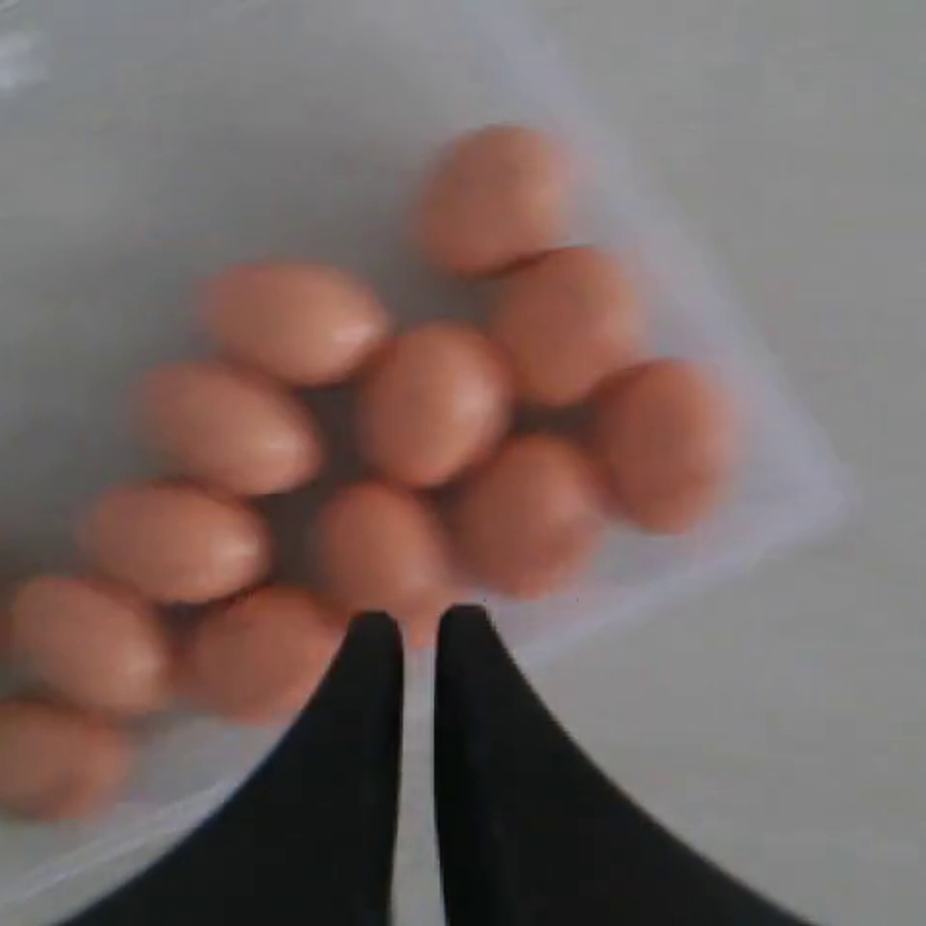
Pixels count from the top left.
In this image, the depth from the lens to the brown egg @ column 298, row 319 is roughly 29.5 cm.
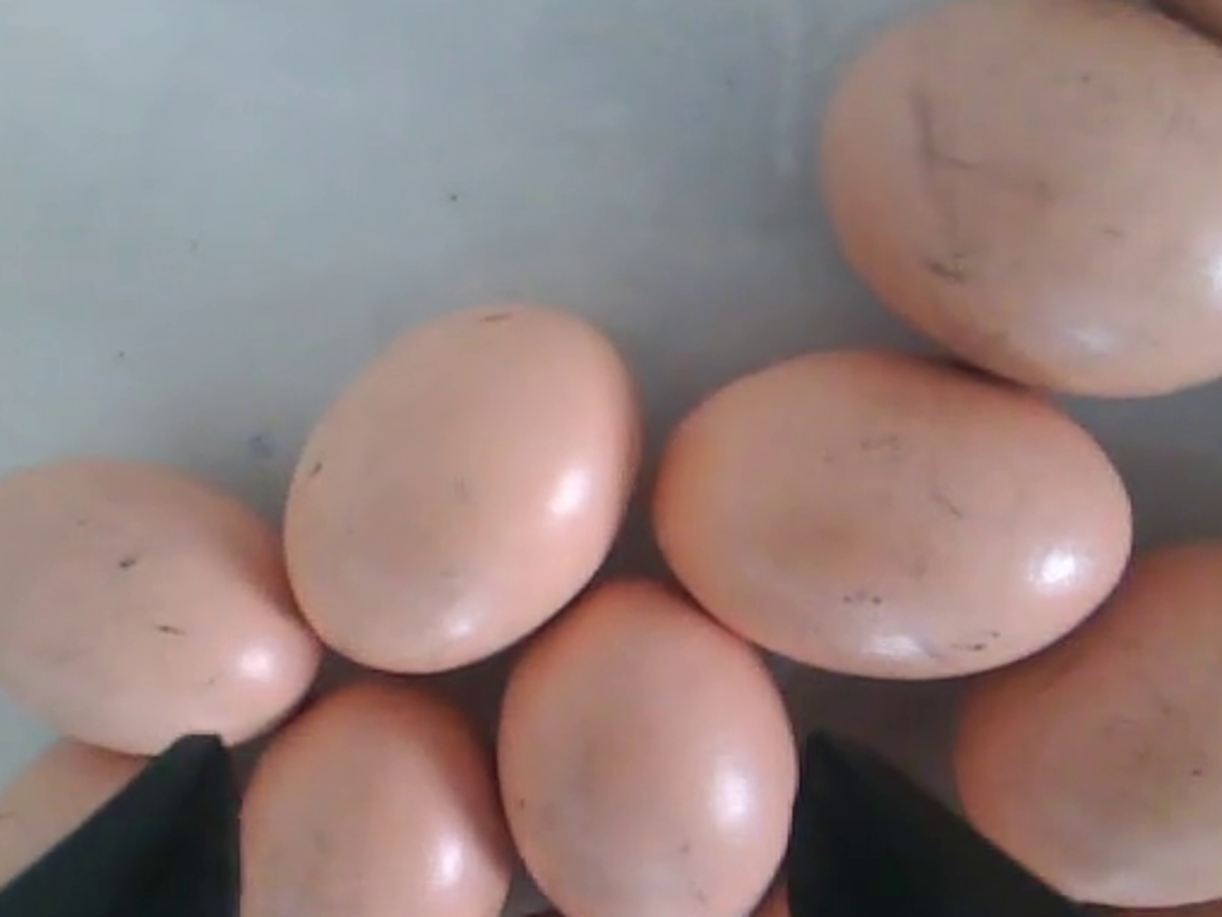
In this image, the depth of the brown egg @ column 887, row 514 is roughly 13.7 cm.
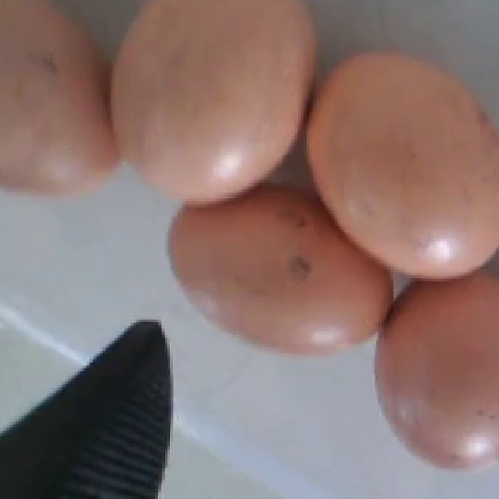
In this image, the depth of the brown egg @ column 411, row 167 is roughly 14.5 cm.
